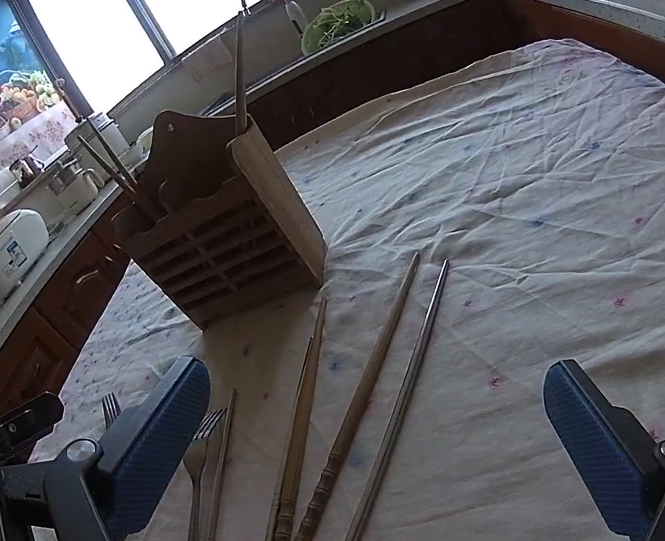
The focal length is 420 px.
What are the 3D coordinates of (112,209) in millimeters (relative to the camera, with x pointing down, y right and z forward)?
(-203, -797, 1372)

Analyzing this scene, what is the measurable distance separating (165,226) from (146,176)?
7.6 centimetres

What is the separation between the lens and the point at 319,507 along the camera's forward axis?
201 mm

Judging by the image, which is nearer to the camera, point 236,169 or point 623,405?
point 623,405

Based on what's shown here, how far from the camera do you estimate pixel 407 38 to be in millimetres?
1112

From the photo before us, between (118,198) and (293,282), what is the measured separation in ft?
4.35

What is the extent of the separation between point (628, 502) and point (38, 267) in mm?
1484

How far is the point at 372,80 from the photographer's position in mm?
1213

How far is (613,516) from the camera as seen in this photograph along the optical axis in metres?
0.06

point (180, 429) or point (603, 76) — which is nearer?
point (180, 429)

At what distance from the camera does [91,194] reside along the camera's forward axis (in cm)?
150.4

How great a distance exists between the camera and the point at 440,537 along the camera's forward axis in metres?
0.16

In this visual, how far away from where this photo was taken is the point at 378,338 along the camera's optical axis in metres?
0.28

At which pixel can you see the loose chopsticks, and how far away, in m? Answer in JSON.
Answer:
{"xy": [347, 426], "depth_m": 0.233}

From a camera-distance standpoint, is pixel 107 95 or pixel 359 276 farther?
pixel 107 95

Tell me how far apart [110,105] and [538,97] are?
2.43m

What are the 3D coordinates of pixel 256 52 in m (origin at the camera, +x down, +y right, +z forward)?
(-0.946, -0.354, 1.675)

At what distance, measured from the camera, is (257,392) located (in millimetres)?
299

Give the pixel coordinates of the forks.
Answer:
[199, 441]
